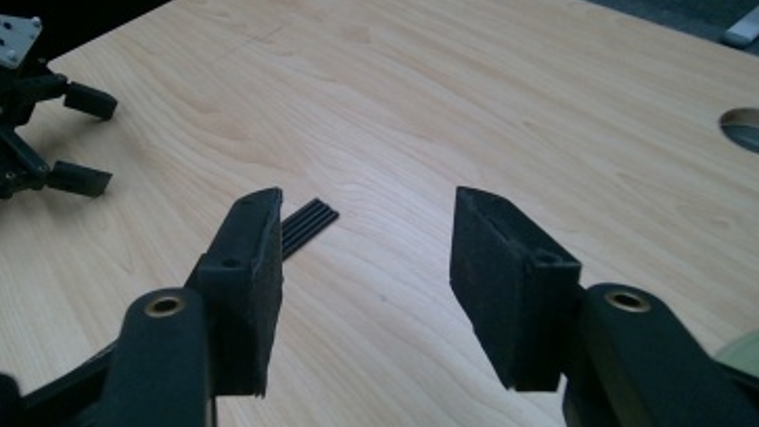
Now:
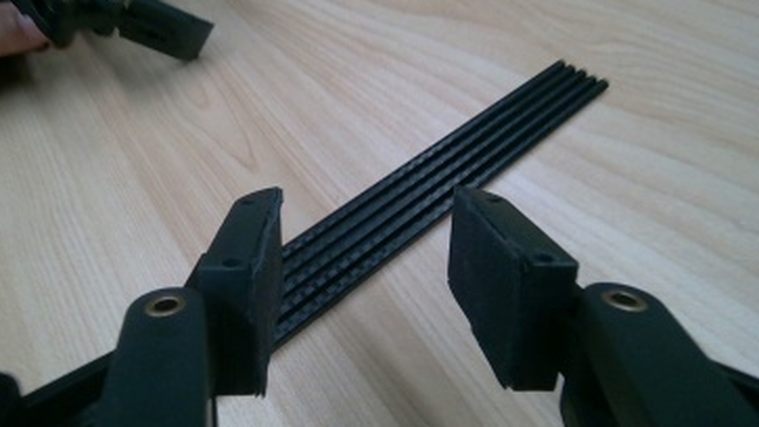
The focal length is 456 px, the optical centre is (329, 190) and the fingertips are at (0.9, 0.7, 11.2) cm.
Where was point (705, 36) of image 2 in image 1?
[400, 180]
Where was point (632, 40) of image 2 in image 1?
[362, 182]
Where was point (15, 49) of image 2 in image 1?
out of view
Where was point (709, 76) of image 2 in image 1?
[395, 206]
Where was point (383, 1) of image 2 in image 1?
[226, 151]
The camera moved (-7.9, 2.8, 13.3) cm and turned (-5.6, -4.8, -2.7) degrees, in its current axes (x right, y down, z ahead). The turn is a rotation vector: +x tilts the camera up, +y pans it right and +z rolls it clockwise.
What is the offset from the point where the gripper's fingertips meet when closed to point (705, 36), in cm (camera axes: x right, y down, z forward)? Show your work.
In image 1: (400, 180)
Lens distortion: small
Corrected for the turn = (400, 180) rotated by (5.6, 4.8, 2.7) degrees = (442, 139)
Shift in x = 442 - 705 = -263 px
Pixels from centre = 442 - 329 = 113 px
Depth = (focal length * move right - pixels from centre * move ahead) / shift = (456 * (-7.9) - 113 * 13.3) / (-263) = (-3602.4 - 1502.9) / (-263) = -5105.3 / (-263) = 19.4 cm
Right of the camera ~ 16.2 cm
Down from the camera ~ -6.6 cm
Offset = (right, down, depth) - fingertips = (16.2, -6.6, 19.4) - (0.9, 0.7, 11.2) = (15.3, -7.3, 8.2) cm
Would the fingertips close on that exact spot? no
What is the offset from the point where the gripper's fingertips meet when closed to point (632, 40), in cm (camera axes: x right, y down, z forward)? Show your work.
In image 1: (362, 182)
Lens distortion: small
Corrected for the turn = (362, 182) rotated by (5.6, 4.8, 2.7) degrees = (402, 139)
Shift in x = 402 - 632 = -230 px
Pixels from centre = 402 - 329 = 73 px
Depth = (focal length * move right - pixels from centre * move ahead) / shift = (456 * (-7.9) - 73 * 13.3) / (-230) = (-3602.4 - 970.9) / (-230) = -4573.3 / (-230) = 19.9 cm
Right of the camera ~ 13.4 cm
Down from the camera ~ -6.6 cm
Offset = (right, down, depth) - fingertips = (13.4, -6.6, 19.9) - (0.9, 0.7, 11.2) = (12.5, -7.3, 8.7) cm
Would the fingertips close on that exact spot? no
